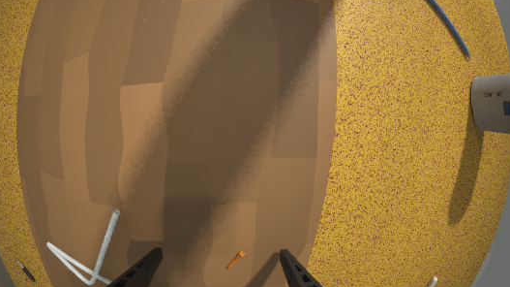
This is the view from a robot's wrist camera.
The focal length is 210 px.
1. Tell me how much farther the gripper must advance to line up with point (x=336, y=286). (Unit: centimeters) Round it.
1 centimeter
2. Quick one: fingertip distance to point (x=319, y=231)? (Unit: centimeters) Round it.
8 centimeters
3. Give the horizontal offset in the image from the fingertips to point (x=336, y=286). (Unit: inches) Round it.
5 inches right
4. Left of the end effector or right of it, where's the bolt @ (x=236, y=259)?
right
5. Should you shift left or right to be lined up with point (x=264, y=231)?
right
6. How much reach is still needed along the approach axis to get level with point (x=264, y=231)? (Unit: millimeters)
5 millimeters
